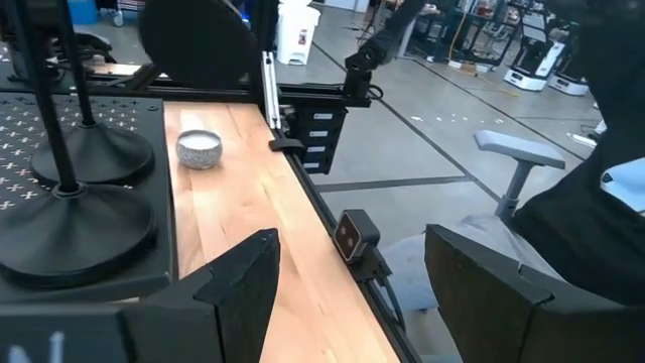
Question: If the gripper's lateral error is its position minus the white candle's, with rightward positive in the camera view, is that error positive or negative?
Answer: positive

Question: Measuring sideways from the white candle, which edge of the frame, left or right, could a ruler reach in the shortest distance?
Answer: left

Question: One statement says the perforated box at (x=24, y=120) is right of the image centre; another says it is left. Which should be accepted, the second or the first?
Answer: the second

